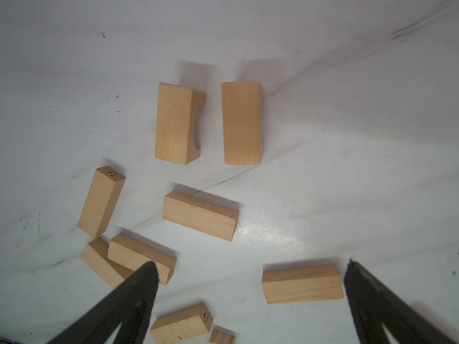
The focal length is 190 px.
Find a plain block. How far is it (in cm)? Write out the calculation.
Position in the image: (106, 185)
Opposite edges: (88, 234), (112, 168)
Apparent size = √((112 - 88)² + (234 - 168)²) = 70 px
Actual size ≈ 7.9 cm
Distance = focal length × actual size / apparent size = 190 × 7.9 / 70 = 21.4 cm
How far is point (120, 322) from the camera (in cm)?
7.0
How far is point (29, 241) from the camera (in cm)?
25.8
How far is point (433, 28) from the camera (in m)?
0.141
